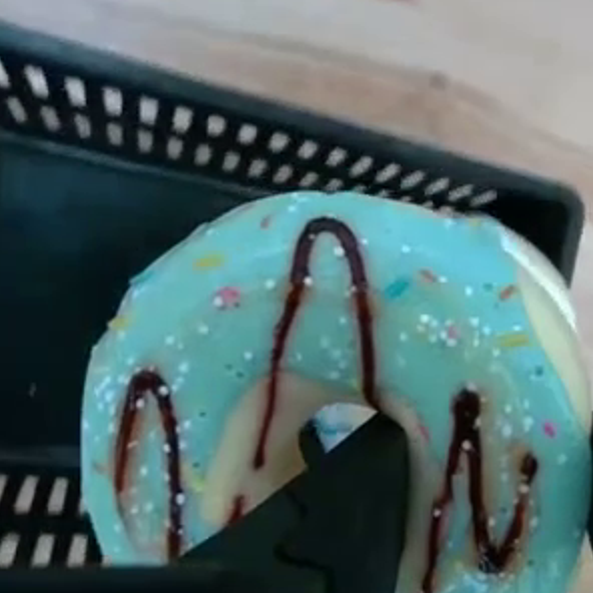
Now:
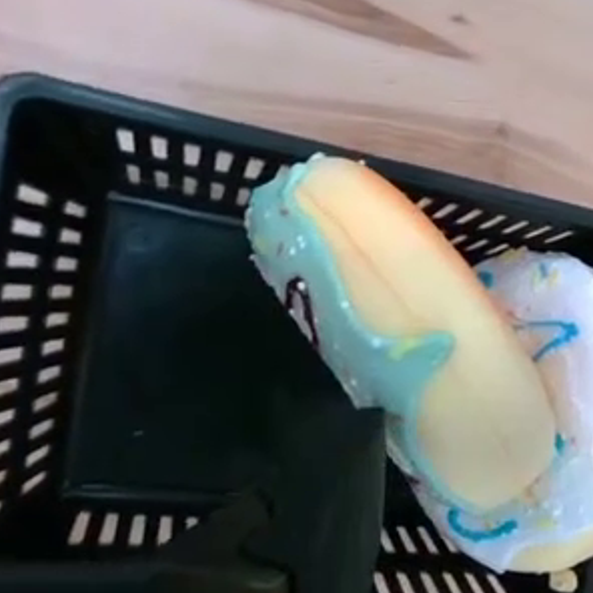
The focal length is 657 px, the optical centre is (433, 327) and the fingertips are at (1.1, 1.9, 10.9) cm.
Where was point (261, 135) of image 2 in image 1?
[147, 70]
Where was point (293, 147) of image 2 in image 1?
[183, 87]
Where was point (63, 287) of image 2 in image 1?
out of view
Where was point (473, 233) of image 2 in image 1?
[397, 190]
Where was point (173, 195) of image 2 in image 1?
[68, 135]
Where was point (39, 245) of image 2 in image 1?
out of view
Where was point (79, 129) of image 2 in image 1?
out of view
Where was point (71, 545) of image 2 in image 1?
out of view
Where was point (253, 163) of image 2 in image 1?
[146, 103]
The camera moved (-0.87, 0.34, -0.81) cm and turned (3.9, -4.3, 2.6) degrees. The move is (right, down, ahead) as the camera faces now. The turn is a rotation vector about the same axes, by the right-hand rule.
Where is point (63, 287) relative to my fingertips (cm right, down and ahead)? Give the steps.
In image 1: out of view, so can't triangulate
Depth by eye ≈ 16.7 cm
Right of the camera = (x − centre x) × depth / focal length = (63 − 433) × 16.7 / 657 = -9.4 cm
Down from the camera = (y − centre y) × depth / focal length = (287 − 327) × 16.7 / 657 = -1.0 cm
From the fingertips = (right, down, depth) − fingertips = (-9.4, -1.0, 16.7) − (1.1, 1.9, 10.9) = (-10.5, -2.9, 5.8) cm
Is that point where the fingertips would close? no
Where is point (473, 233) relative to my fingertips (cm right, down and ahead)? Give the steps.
In image 1: (397, 190)
Lens distortion: small
With the camera's turn undone = (397, 190) rotated by (-3.9, 4.3, -2.6) degrees = (441, 237)
Disparity in x = 441 − 473 = -32 px
Pixels from centre = 441 − 433 = 8 px
Depth = (focal length × move right − pixels from centre × move ahead) / disparity = (657 × (-0.87) − 8 × (-0.81)) / (-32) = (-571.59 − (-6.48)) / (-32) = -565.11 / (-32) = 17.7 cm
Right of the camera = (x − centre x) × depth / focal length = (473 − 433) × 17.7 / 657 = 1.1 cm
Down from the camera = (y − centre y) × depth / focal length = (233 − 327) × 17.7 / 657 = -2.5 cm
From the fingertips = (right, down, depth) − fingertips = (1.1, -2.5, 17.7) − (1.1, 1.9, 10.9) = (0.0, -4.4, 6.8) cm
Is that point where the fingertips would close? no
